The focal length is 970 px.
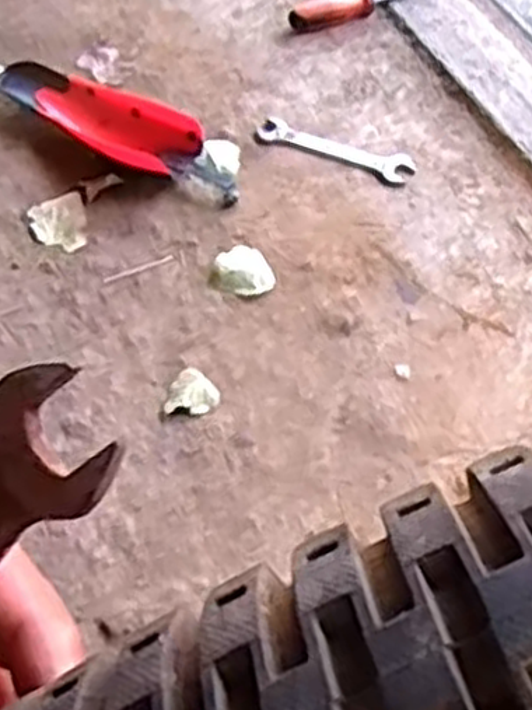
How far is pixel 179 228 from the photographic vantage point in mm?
1002

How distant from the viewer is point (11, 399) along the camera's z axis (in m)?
0.216

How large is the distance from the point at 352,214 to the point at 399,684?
91.1 cm

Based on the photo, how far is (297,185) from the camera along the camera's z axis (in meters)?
1.030

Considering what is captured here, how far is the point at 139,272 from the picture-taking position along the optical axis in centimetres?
97.6

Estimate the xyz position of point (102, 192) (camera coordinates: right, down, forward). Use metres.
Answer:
(-0.170, -0.171, 1.013)

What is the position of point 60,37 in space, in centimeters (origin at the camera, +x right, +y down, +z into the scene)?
(-24.3, -37.6, 112.5)

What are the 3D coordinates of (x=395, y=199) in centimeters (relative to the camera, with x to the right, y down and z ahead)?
(13.8, -16.7, 102.2)

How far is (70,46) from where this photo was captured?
43.98 inches

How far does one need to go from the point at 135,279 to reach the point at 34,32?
0.378 metres

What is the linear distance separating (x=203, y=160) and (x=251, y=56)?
7.22 inches

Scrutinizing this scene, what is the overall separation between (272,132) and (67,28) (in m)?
0.291

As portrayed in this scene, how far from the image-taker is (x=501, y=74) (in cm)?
109.4

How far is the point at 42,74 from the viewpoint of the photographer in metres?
1.069

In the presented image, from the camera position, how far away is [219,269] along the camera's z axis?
96.3cm

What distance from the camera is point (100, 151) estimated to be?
3.358 ft
